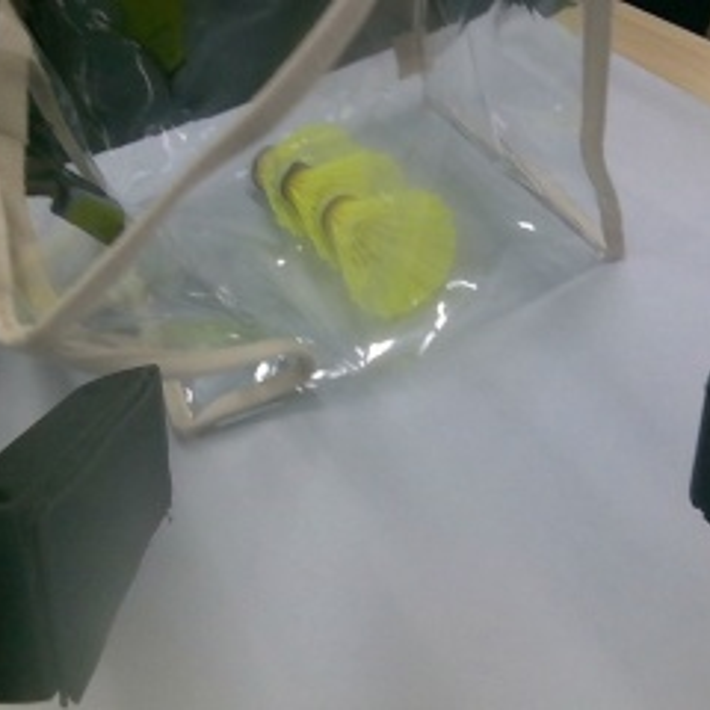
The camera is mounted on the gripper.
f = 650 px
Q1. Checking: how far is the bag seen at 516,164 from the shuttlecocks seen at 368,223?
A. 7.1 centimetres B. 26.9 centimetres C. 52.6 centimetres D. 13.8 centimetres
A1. D.

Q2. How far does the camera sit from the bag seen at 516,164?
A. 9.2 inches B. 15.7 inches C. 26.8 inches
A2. B.

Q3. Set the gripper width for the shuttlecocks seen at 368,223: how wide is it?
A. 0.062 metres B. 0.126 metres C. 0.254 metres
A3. A.

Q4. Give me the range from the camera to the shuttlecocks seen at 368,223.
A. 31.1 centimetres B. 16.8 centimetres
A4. A.

